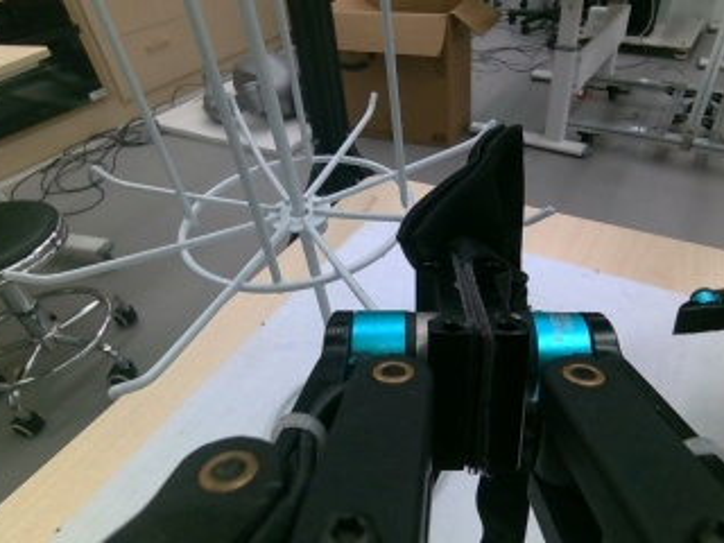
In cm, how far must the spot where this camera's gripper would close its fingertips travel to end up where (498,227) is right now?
2.3

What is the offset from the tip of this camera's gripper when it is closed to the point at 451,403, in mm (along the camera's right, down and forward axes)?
(-6, 15, -31)

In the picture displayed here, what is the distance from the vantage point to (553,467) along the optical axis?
0.072m

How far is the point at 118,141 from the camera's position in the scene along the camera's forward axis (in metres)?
2.419

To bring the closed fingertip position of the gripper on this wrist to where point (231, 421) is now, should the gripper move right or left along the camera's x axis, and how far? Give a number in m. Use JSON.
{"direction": "left", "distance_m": 0.118}

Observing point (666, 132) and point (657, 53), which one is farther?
point (657, 53)

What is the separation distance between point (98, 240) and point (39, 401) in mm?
565

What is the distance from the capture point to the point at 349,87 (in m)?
2.065

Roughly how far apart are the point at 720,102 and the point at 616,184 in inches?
25.24

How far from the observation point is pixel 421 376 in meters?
0.070

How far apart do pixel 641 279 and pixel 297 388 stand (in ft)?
1.142

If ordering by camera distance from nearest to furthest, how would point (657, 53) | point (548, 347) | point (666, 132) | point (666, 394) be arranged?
point (548, 347), point (666, 394), point (666, 132), point (657, 53)

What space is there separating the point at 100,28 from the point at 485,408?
281.3 cm

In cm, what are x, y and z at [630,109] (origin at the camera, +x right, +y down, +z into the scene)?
(123.2, -74.3, 213.4)

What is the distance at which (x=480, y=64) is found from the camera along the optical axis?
273.1 centimetres

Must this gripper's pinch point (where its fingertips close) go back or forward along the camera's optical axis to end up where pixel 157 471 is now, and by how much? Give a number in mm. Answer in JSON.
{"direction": "forward", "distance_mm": 247}

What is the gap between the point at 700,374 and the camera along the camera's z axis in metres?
0.354

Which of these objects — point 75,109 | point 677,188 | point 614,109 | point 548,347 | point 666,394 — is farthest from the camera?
point 75,109

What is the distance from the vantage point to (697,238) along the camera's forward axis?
142.2cm

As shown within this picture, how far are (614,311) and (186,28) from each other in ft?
9.325

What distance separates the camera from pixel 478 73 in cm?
263.6

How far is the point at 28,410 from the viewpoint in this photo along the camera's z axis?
3.819 feet

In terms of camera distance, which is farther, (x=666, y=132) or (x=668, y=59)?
(x=668, y=59)

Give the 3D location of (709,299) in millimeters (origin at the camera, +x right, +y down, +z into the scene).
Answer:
(221, 18, 290)

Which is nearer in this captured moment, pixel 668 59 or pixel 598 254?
pixel 598 254

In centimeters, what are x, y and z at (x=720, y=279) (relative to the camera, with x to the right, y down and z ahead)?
(35.7, 0.8, 45.3)

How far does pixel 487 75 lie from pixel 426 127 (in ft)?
2.790
